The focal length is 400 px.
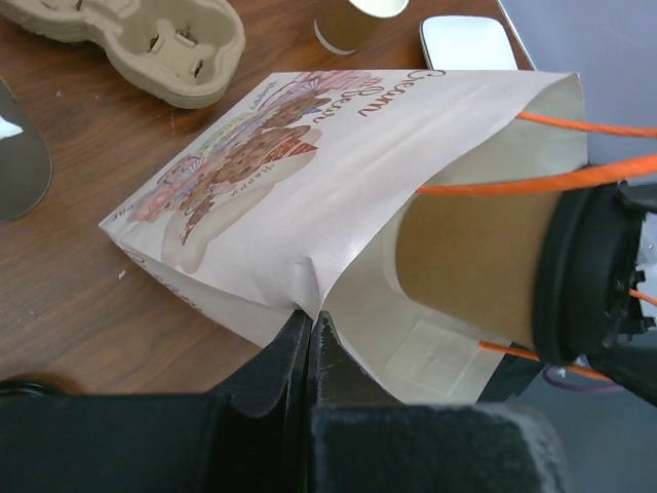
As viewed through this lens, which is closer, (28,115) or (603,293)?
(603,293)

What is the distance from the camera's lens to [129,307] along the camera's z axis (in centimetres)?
36.1

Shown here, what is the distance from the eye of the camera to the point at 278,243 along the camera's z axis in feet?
0.47

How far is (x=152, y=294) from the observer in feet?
1.21

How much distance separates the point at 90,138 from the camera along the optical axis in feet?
1.20

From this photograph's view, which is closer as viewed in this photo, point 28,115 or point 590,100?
point 28,115

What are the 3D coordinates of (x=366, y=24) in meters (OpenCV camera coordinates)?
(0.033, -0.236, 0.415)

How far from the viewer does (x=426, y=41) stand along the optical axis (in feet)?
1.65

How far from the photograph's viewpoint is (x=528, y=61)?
24.66 inches

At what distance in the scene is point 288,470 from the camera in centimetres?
6.3

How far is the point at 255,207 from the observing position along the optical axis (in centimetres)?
16.6

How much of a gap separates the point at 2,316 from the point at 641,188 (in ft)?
1.41

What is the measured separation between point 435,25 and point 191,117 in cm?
33.5

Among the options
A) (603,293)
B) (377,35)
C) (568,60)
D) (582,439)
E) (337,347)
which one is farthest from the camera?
(568,60)

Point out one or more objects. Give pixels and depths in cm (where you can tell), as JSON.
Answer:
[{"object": "takeout coffee", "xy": [468, 261], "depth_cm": 17.5}, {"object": "white paper bag", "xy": [309, 164]}]

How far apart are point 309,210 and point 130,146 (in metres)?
0.30

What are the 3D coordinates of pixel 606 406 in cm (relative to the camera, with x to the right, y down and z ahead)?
(39.7, 22.9, 57.9)

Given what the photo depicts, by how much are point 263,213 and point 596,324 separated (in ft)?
0.43
